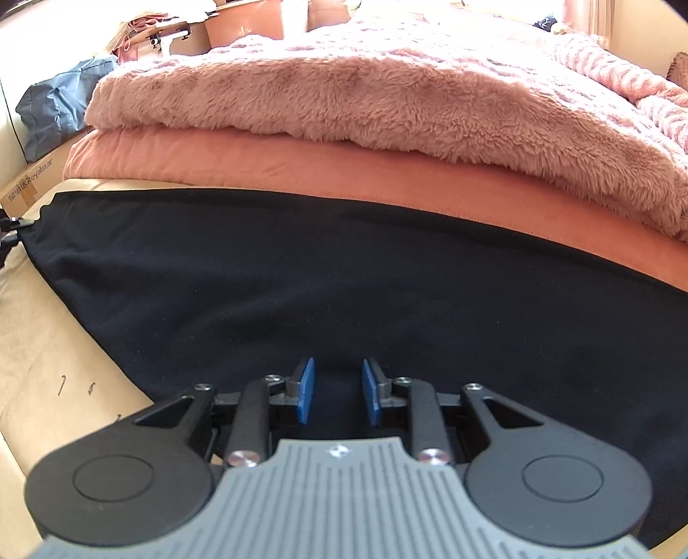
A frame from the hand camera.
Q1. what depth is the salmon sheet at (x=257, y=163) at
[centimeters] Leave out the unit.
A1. 30.9

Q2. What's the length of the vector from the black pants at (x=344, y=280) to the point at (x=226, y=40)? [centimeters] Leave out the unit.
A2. 195.5

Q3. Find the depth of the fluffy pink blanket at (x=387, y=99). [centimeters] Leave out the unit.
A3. 26.8

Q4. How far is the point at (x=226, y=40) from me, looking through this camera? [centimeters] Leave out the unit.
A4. 135.0

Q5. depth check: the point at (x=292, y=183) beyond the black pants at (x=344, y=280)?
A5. yes

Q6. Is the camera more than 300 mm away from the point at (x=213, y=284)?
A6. no

